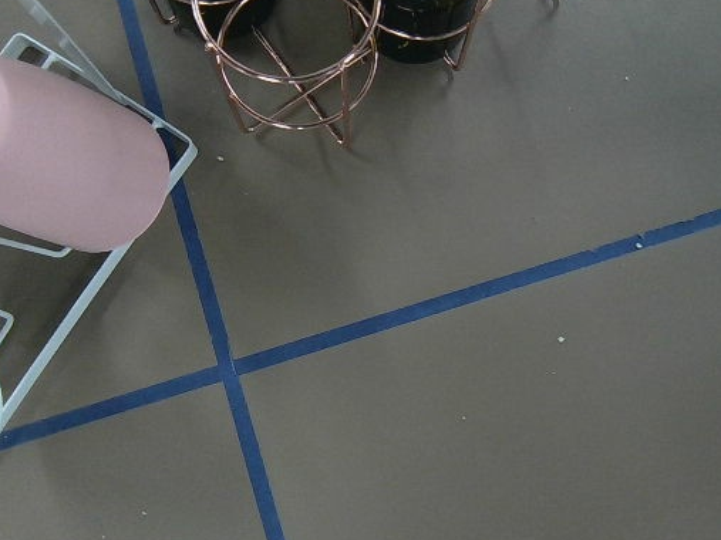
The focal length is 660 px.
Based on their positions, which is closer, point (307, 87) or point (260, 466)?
point (260, 466)

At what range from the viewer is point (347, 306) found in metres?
0.400

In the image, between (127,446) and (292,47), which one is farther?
(292,47)

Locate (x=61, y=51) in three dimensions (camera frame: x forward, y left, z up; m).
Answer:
(0.416, 0.185, 0.135)

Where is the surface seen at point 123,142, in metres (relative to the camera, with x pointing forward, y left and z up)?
(0.305, 0.108, 0.058)

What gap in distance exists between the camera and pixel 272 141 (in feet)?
1.360

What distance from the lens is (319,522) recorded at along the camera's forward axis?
381 mm

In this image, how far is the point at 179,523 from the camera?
1.245ft

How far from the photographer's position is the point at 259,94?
0.418 m

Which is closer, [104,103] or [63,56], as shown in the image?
[104,103]

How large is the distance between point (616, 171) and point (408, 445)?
21.5cm

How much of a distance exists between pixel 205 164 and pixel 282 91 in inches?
2.61

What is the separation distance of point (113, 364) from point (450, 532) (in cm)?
22.0

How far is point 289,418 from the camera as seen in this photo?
38.9 centimetres

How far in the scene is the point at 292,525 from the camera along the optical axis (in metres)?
0.381

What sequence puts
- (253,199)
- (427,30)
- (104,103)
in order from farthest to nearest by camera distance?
(253,199)
(427,30)
(104,103)

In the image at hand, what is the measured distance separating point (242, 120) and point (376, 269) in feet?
0.412

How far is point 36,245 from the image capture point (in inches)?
15.74

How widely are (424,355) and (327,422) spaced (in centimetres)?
7.0

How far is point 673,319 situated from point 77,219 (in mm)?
340

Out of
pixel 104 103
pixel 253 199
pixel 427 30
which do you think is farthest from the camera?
pixel 253 199

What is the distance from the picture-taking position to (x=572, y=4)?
0.433 metres

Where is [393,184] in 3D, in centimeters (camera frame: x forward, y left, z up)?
(41.2, -2.0, 5.4)
